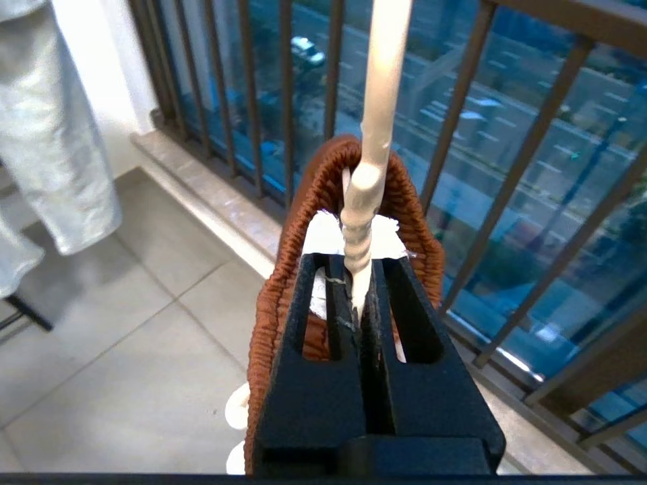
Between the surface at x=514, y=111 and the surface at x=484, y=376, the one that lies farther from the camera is the surface at x=484, y=376.
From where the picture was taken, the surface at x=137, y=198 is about 181.9 cm away.
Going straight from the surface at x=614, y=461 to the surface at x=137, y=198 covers 179.2 cm.
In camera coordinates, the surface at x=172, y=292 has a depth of 154.8 cm.
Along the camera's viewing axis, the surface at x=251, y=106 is 111.7 cm out.
